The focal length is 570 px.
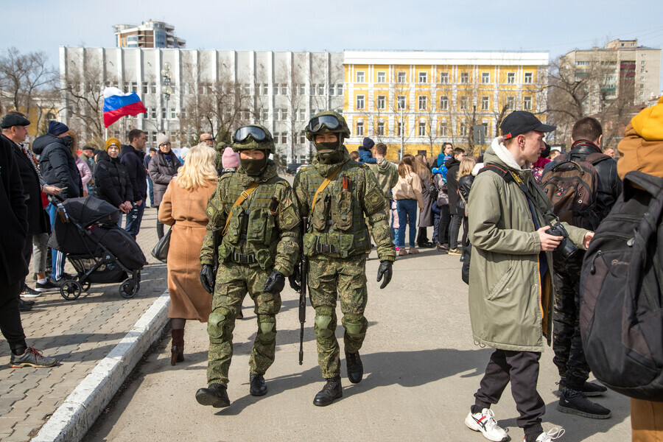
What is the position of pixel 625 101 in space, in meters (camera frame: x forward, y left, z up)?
(50.59, -25.93, 10.55)

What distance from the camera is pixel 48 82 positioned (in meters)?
64.2

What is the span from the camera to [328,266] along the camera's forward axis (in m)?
4.41

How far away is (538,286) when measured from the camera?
11.7 ft

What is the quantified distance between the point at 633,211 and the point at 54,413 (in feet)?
11.8

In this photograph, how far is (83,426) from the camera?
3.84 metres

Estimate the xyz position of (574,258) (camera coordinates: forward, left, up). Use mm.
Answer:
(4199, -1775, -272)

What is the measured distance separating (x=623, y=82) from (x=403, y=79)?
28.3 m

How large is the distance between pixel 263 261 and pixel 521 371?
196 cm

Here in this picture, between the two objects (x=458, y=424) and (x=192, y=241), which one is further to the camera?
(x=192, y=241)

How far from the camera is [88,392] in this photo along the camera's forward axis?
160 inches

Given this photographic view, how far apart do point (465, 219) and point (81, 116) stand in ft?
202

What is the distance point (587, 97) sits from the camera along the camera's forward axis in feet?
181

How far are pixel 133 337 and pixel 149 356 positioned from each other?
27 cm

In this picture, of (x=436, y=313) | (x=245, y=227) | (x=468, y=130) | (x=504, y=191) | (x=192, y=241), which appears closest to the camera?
(x=504, y=191)

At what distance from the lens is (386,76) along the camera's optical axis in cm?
7494

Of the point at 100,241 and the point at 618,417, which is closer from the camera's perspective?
the point at 618,417

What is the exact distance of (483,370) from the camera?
5.05 meters

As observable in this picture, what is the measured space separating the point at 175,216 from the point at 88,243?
9.11ft

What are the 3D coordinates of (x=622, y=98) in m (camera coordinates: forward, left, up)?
(50.41, -25.57, 10.77)

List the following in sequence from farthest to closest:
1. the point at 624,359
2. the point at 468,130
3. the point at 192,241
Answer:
the point at 468,130
the point at 192,241
the point at 624,359

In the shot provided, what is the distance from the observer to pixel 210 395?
4070 mm

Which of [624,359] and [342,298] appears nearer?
[624,359]
